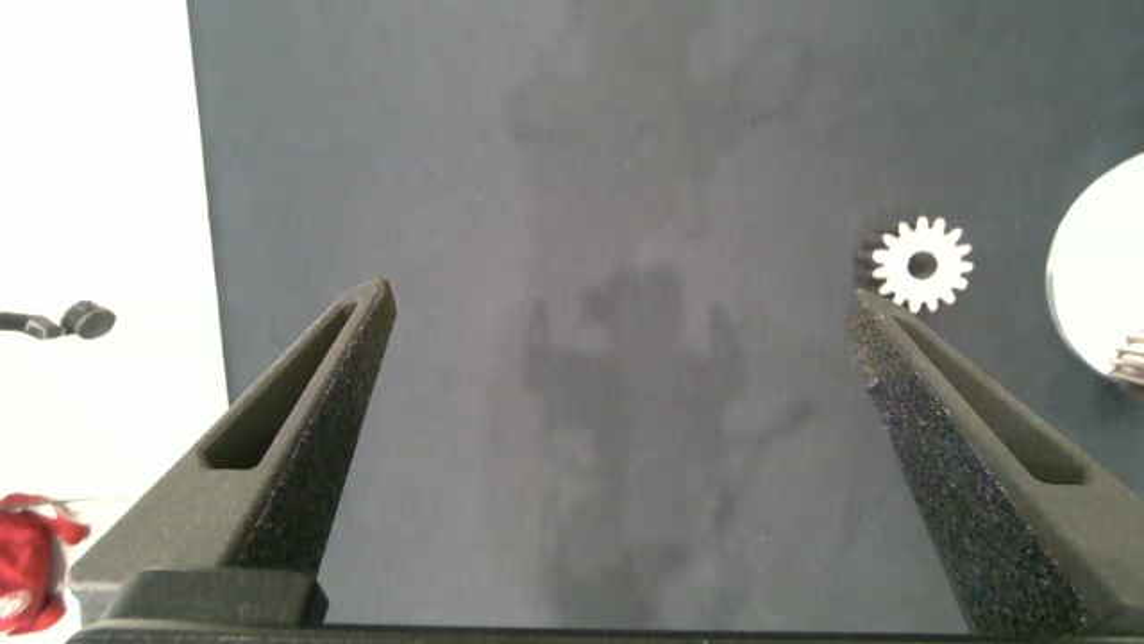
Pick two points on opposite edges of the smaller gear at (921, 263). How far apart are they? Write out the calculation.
Real size ≈ 4.9 cm
Opposite edges: (921, 217), (921, 306)
Size in pixels = 306 - 217 = 89 px
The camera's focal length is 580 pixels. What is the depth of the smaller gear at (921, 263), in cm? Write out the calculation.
Depth = focal length · real size / size in pixels = 580 · 4.9 / 89 = 31.9 cm
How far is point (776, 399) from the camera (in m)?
0.356
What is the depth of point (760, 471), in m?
0.362
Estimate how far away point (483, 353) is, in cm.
37.5
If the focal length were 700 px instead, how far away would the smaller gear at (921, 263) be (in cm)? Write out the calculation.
Depth = focal length · real size / size in pixels = 700 · 4.9 / 89 = 38.5 cm
